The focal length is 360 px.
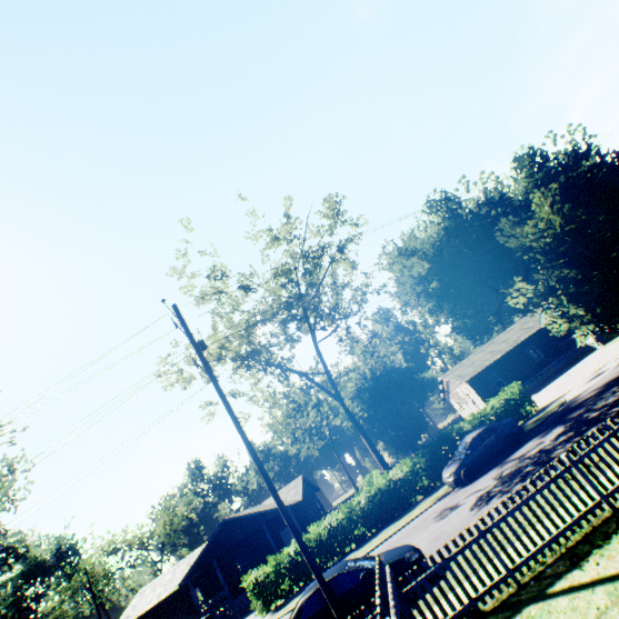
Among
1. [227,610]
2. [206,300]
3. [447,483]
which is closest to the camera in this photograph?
[447,483]

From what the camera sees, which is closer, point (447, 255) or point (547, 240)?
point (547, 240)

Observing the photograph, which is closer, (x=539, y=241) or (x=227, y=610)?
(x=539, y=241)

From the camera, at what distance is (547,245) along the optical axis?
443 inches

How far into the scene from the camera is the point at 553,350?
36.0 meters

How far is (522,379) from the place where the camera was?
116 ft

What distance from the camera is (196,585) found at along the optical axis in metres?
33.2

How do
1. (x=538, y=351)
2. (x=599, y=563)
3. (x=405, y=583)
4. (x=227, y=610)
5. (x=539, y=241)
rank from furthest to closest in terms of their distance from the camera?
(x=538, y=351) > (x=227, y=610) > (x=539, y=241) > (x=405, y=583) > (x=599, y=563)

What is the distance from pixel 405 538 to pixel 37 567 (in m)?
86.3

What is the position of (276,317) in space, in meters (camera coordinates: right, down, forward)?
(-2.51, 0.69, 27.57)

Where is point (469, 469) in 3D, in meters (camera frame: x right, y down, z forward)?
(8.11, 8.12, 17.28)

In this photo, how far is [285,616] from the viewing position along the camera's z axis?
1701 cm

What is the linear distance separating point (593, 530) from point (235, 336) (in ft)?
70.1

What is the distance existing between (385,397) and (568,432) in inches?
1848

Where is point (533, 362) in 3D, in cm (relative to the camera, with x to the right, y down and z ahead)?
(2340, 564, 3587)

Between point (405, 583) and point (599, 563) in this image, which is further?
point (405, 583)

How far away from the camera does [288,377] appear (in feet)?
98.6

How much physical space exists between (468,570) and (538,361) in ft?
111

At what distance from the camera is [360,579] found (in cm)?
964

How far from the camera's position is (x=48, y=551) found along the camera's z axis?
2875 inches

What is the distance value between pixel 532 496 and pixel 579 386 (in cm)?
1775

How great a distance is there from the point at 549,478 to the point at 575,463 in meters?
0.63

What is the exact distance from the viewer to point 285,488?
129 feet
